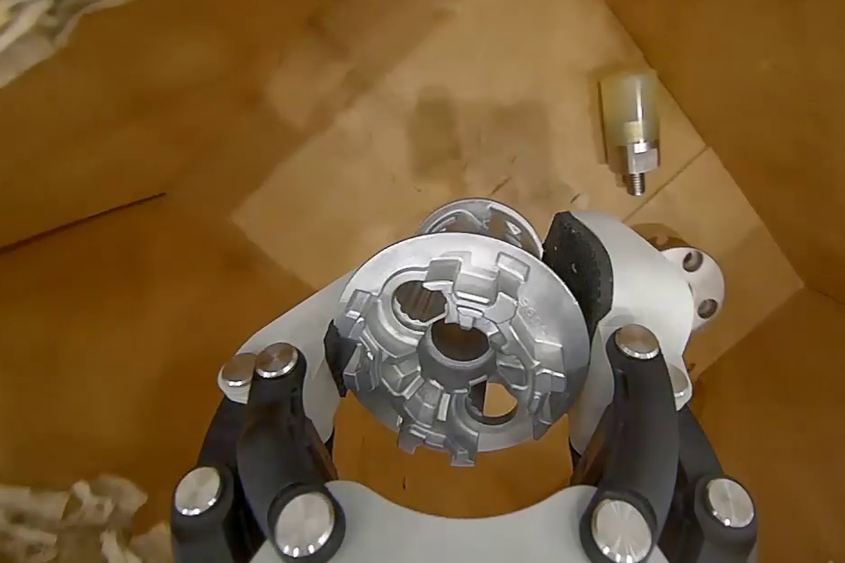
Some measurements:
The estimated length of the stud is 6.3 cm.
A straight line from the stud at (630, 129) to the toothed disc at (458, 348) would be 14.9 cm long.
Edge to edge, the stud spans 2.7 cm.
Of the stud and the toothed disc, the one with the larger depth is the stud.
